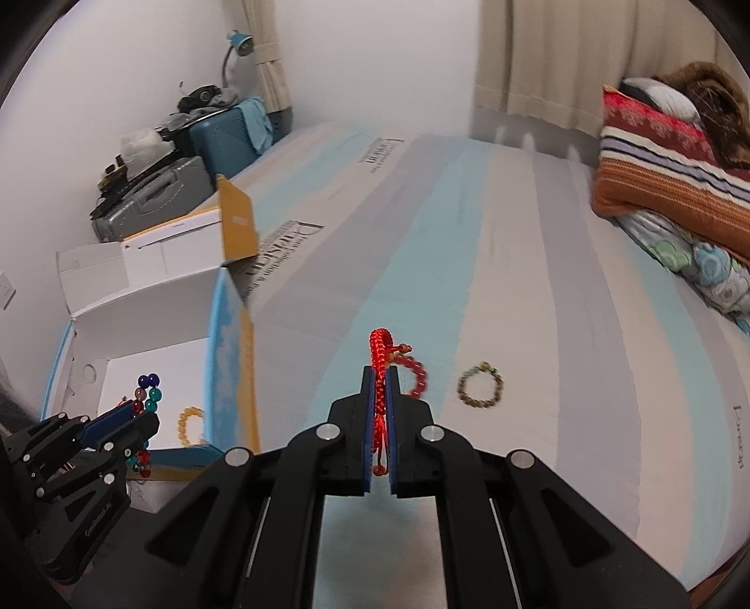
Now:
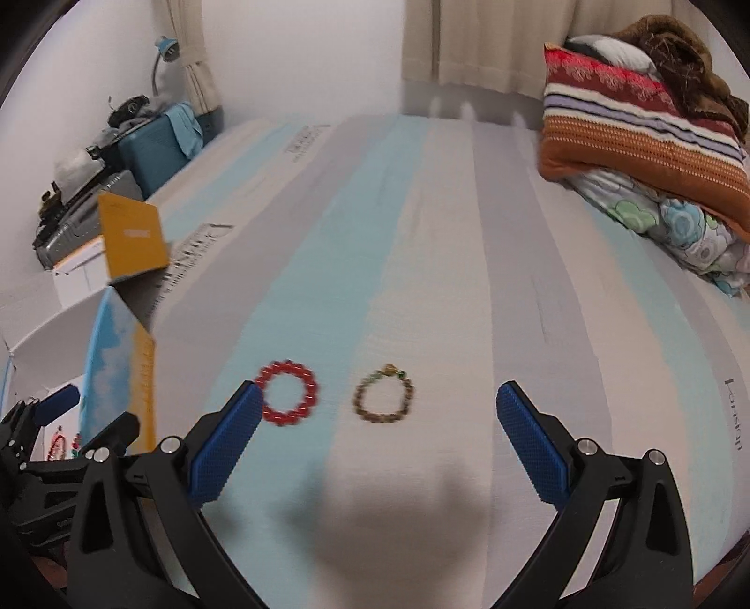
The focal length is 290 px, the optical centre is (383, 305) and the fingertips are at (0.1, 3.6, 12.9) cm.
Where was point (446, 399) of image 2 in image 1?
[526, 393]
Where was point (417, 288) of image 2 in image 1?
[500, 302]
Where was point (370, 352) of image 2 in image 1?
[468, 351]
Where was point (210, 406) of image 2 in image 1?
[328, 389]
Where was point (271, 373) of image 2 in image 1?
[386, 362]
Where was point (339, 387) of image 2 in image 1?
[444, 377]
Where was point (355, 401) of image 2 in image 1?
[458, 389]
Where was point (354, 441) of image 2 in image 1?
[459, 421]
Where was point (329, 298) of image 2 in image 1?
[429, 302]
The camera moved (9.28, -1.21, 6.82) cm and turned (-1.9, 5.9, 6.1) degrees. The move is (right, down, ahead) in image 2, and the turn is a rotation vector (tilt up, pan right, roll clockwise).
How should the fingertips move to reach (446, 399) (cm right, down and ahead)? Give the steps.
Same point in image 1: (526, 393)
Lens distortion: too large to triangulate
Estimated depth ~ 27.1 cm
Right of the camera ~ 6.2 cm
Down from the camera ~ 9.2 cm
From the fingertips = (right, down, depth) - fingertips = (6.2, 9.2, 27.1) - (0.1, 3.6, 12.9) = (6.1, 5.6, 14.2) cm
Would closing now pinch that exact spot? no
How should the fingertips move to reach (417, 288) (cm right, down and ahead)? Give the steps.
Same point in image 1: (500, 302)
Lens distortion: too large to triangulate
Estimated depth ~ 37.8 cm
Right of the camera = (x - centre x) * depth / focal length = (417 - 383) * 37.8 / 290 = 4.4 cm
Down from the camera = (y - centre y) * depth / focal length = (288 - 305) * 37.8 / 290 = -2.2 cm
From the fingertips = (right, down, depth) - fingertips = (4.4, -2.2, 37.8) - (0.1, 3.6, 12.9) = (4.3, -5.8, 24.9) cm
Would closing now pinch that exact spot? no
